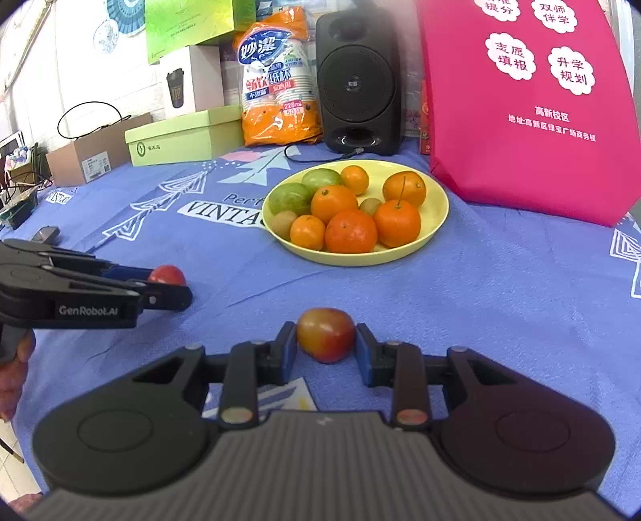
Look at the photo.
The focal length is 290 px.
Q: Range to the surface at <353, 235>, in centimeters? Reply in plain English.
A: About 22.4 cm from the camera.
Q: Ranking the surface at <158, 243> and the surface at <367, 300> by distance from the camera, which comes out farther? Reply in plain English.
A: My answer is the surface at <158, 243>.
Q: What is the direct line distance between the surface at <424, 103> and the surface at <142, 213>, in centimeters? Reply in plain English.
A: About 42.6 cm, straight-line.
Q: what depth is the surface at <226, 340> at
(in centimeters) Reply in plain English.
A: About 18.0 cm.
